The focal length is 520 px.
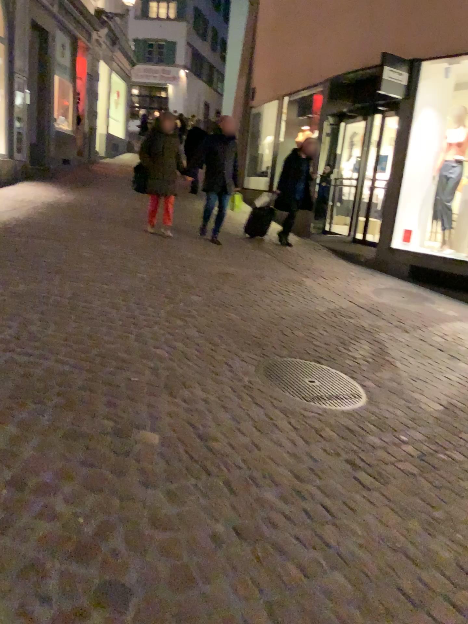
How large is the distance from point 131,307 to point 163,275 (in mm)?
1085

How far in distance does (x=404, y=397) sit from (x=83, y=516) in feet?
7.57

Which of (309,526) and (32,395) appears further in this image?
(32,395)

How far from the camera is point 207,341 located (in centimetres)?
353

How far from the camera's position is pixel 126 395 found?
2.56 m

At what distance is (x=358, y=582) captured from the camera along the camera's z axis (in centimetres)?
170

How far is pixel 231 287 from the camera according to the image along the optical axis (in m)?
4.99

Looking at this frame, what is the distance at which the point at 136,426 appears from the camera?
7.54ft

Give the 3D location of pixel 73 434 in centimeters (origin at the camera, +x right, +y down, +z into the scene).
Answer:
(-67, 54, 214)

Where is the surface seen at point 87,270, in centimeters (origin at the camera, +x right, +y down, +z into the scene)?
(-129, -31, 457)

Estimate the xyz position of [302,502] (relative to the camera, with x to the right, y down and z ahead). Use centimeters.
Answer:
(27, 78, 205)

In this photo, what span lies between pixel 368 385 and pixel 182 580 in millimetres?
2149

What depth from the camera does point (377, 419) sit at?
294 centimetres

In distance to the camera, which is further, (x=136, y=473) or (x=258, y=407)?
(x=258, y=407)

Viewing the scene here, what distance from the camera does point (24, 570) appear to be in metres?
1.45

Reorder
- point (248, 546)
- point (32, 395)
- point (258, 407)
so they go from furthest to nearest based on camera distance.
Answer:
point (258, 407)
point (32, 395)
point (248, 546)

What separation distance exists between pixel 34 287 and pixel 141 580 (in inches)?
110

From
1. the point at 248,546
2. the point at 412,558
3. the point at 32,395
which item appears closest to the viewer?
the point at 248,546

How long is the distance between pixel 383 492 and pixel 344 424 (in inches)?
22.2

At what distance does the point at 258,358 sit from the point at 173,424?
3.80 ft

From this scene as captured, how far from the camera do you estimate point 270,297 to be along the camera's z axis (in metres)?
4.96

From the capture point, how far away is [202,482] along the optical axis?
2.01 metres

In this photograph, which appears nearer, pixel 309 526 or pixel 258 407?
pixel 309 526
